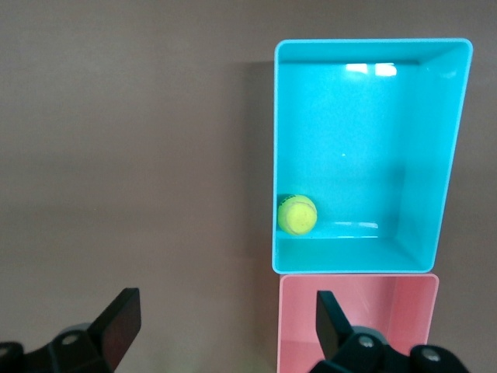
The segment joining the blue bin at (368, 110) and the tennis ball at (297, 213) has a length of 8 inches.
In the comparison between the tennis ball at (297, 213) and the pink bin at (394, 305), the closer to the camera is the tennis ball.
